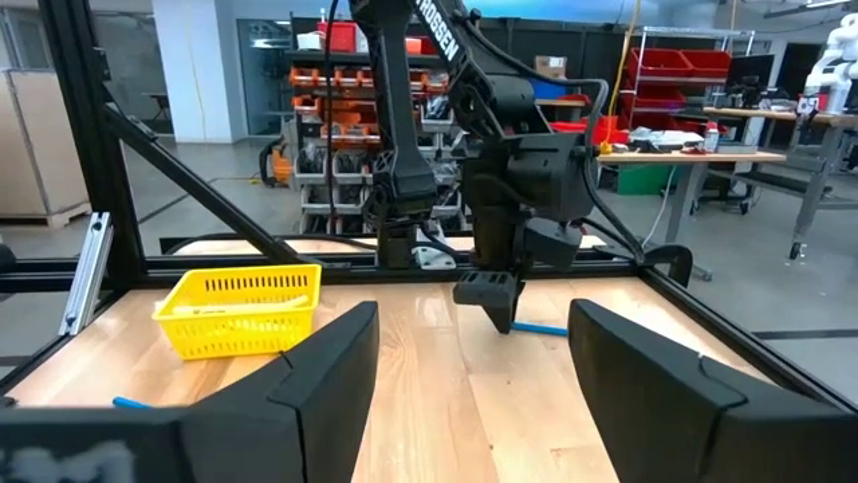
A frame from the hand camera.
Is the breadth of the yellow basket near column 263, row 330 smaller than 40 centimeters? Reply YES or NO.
YES
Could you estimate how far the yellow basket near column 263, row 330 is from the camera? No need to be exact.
It's 44 centimeters away.
